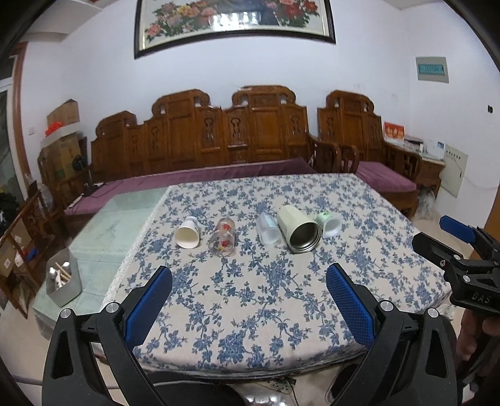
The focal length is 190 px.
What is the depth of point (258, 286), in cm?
40.0
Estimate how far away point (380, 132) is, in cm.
142.8
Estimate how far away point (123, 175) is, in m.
1.521
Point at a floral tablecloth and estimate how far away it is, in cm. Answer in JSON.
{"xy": [250, 297], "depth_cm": 37.7}
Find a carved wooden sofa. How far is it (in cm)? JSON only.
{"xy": [219, 141], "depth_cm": 147.4}
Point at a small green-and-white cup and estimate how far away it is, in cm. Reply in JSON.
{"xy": [329, 223], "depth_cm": 50.8}
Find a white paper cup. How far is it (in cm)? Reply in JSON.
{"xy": [187, 236], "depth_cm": 50.5}
